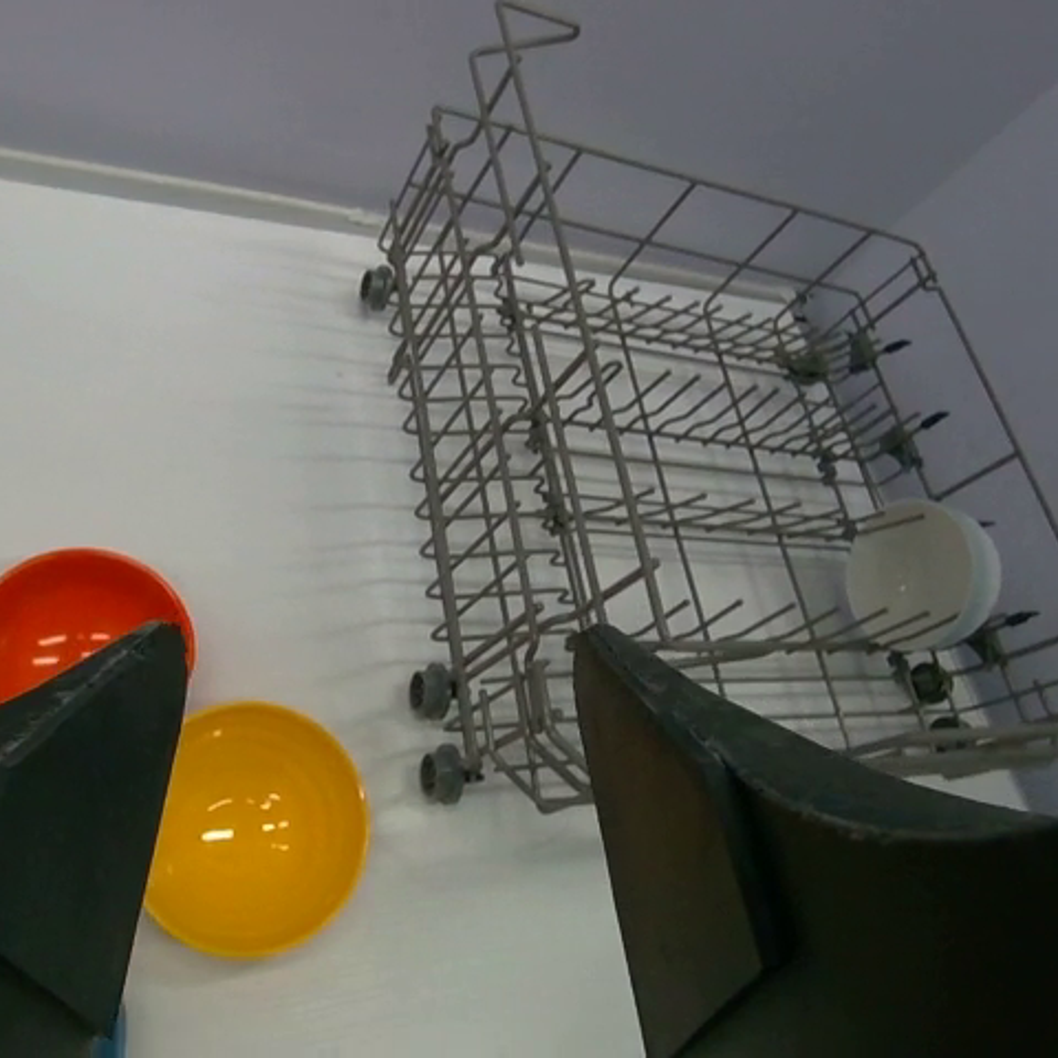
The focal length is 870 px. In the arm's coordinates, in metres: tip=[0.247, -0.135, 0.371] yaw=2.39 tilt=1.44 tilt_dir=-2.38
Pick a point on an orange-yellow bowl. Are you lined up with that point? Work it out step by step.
Orange-yellow bowl: pixel (265, 825)
Spot straight below the gripper: (146, 909)
Error right in the picture ≈ 0.052 m
Error up in the picture ≈ 0.041 m
Picture right, in the arm's axes = (cos(yaw), sin(yaw)) = (cos(2.39), sin(2.39)) = (-0.731, 0.683)
Picture up, in the arm's axes = (-sin(yaw), cos(yaw)) = (-0.683, -0.731)
Move = error right × picture right + error up × picture up = 0.052 × (-0.731, 0.683) + 0.041 × (-0.683, -0.731) = (-0.066, 0.006) m
New position = tip + move = (0.247, -0.135) + (-0.066, 0.006) = (0.181, -0.129) m
Distance to move = √((-0.066)² + 0.006²) = 0.066 m
Lined up (within 0.02 m)? 0.066 ≥ 0.02, so no
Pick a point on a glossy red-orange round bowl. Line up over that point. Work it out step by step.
Glossy red-orange round bowl: pixel (65, 605)
Spot straight below the gripper: (146, 909)
Error right in the picture ≈ -0.069 m
Error up in the picture ≈ 0.144 m
Picture right, in the arm's axes = (cos(yaw), sin(yaw)) = (cos(2.39), sin(2.39)) = (-0.731, 0.683)
Picture up, in the arm's axes = (-sin(yaw), cos(yaw)) = (-0.683, -0.731)
Move = error right × picture right + error up × picture up = -0.069 × (-0.731, 0.683) + 0.144 × (-0.683, -0.731) = (-0.048, -0.152) m
New position = tip + move = (0.247, -0.135) + (-0.048, -0.152) = (0.199, -0.287) m
Distance to move = √((-0.048)² + (-0.152)²) = 0.159 m
Lined up already (within 0.02 m)? 0.159 ≥ 0.02, so no
